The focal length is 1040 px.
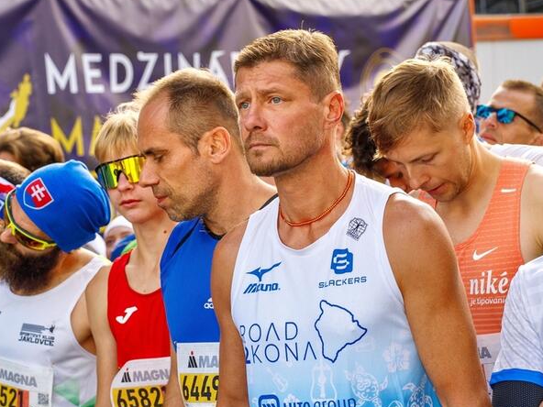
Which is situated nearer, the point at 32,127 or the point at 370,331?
the point at 370,331

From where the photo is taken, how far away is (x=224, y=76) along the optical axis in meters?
7.31

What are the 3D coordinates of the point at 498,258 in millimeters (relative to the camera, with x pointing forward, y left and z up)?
(3258, -718, -175)

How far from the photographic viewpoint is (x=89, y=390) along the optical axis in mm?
4021

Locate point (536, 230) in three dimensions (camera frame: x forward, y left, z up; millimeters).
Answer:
(3259, -837, -85)

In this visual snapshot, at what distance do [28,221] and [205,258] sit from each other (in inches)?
39.8

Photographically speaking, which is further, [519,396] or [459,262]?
[459,262]

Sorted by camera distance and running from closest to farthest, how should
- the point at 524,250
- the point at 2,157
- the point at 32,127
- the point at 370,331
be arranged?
1. the point at 370,331
2. the point at 524,250
3. the point at 2,157
4. the point at 32,127

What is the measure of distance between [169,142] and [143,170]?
127mm

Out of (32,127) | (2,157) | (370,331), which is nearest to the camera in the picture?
(370,331)

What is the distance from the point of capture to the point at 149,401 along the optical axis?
376cm

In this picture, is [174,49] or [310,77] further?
[174,49]

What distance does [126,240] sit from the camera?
16.9ft

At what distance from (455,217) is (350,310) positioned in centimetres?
92

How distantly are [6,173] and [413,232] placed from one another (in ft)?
9.31

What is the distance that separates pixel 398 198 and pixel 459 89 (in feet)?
2.32

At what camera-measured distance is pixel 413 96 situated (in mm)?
3237

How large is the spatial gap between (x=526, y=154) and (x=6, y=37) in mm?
4065

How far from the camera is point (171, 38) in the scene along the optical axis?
729 centimetres

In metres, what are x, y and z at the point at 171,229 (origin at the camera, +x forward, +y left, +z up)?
(4.02, 0.38, -0.10)

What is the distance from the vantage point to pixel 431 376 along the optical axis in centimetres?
264

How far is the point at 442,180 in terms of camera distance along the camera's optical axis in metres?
3.32

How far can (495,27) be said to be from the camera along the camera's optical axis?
11.6 m
